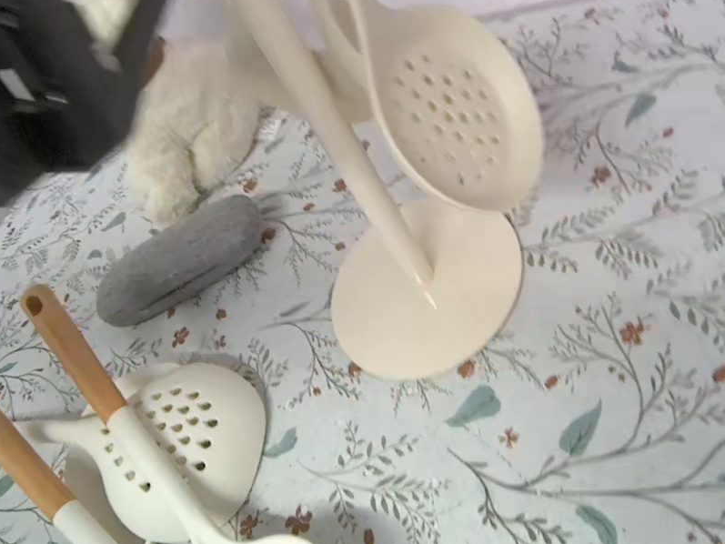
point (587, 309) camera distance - 35.8 cm
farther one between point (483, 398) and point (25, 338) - point (25, 338)
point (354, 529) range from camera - 35.3 cm
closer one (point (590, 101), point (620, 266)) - point (620, 266)
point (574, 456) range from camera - 31.9 cm
